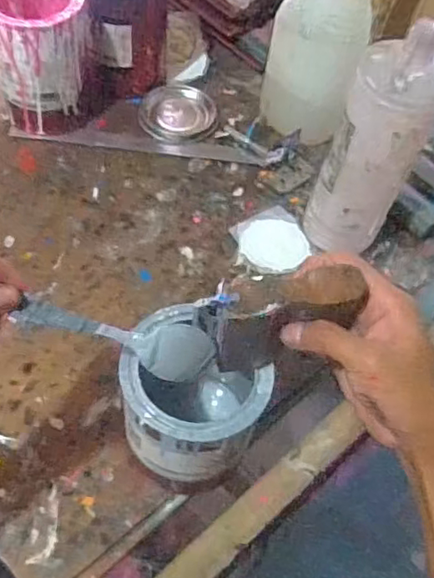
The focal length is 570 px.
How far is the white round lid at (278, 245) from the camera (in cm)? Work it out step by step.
Opposite edges: (237, 246), (310, 246)
True size ≈ 8.1 cm
Size in pixels = 310 − 237 = 73 px
Depth = focal length × true size / size in pixels = 570 × 8.1 / 73 = 63.2 cm
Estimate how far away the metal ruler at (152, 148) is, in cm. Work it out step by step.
Opposite edges: (8, 130), (263, 159)
True size ≈ 31.9 cm
Size in pixels = √((263 − 8)² + (159 − 130)²) = 257 px
Depth = focal length × true size / size in pixels = 570 × 31.9 / 257 = 70.8 cm
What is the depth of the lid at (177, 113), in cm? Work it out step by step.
Opposite edges: (137, 115), (217, 114)
True size ≈ 10.2 cm
Size in pixels = √((217 − 137)² + (115 − 114)²) = 80 px
Depth = focal length × true size / size in pixels = 570 × 10.2 / 80 = 72.7 cm
